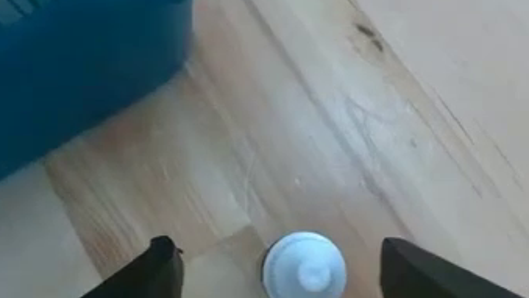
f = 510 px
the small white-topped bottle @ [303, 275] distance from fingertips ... 0.9 cm
